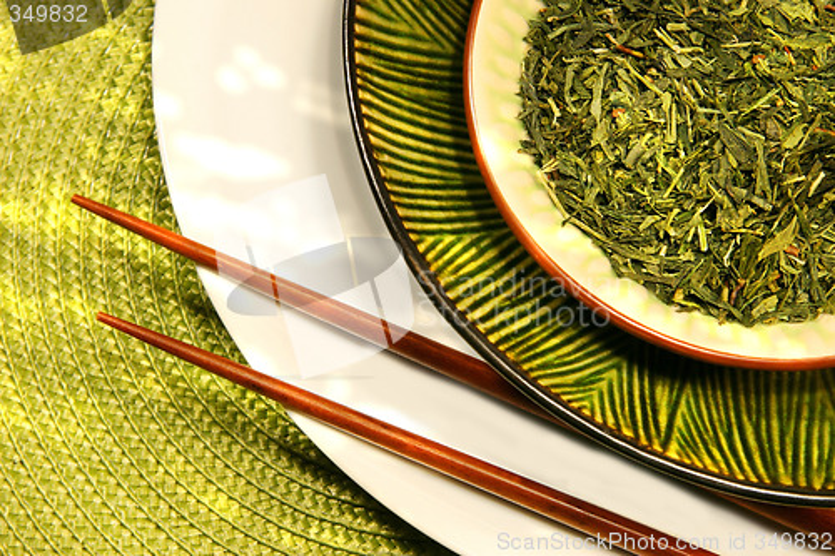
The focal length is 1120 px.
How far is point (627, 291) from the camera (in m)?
0.261
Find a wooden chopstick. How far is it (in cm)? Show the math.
Pixel: (433, 453)
Opposite edges: (97, 318), (708, 553)
Span in pixels = sqrt((708 - 97)^2 + (553 - 318)^2) = 655 px
Actual span ≈ 15.5 cm
Distance = focal length * actual span / span in pixels = 1120 * 15.5 / 655 = 26.5 cm
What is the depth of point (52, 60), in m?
0.314
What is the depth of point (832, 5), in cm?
27.6
